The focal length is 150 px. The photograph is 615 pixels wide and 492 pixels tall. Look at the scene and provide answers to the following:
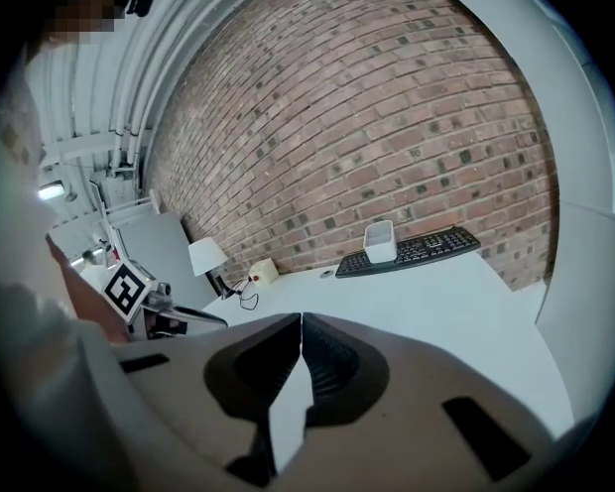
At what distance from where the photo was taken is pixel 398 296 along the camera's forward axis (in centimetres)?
30.5

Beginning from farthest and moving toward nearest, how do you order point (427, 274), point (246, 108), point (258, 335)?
point (246, 108), point (427, 274), point (258, 335)

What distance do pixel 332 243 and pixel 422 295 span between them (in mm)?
392

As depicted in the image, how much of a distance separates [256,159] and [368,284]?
682 mm

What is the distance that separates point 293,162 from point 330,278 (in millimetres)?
475

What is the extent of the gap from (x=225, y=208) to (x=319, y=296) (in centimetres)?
74.3

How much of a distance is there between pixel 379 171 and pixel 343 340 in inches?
20.78

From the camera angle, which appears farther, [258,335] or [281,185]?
[281,185]

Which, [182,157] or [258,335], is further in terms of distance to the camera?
[182,157]

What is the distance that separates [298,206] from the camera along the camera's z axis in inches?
24.33

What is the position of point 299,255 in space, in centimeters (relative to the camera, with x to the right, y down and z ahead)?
(-4.0, 4.5, 71.4)

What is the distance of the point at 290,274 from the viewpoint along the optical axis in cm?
75.5

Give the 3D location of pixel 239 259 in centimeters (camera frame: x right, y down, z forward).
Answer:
(-44.8, 9.0, 93.7)

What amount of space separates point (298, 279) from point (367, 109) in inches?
27.72

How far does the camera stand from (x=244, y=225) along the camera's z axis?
0.798m

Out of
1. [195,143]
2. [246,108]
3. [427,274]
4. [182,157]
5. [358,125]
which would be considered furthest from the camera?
[182,157]

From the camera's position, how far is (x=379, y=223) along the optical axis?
49.7 cm

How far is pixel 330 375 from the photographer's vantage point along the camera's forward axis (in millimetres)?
70

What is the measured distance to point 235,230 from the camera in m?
0.848

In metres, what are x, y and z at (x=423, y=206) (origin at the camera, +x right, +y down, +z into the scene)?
(0.388, -0.129, 0.423)

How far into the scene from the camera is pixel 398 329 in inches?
9.03

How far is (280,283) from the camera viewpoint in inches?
27.44

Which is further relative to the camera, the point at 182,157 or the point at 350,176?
the point at 182,157
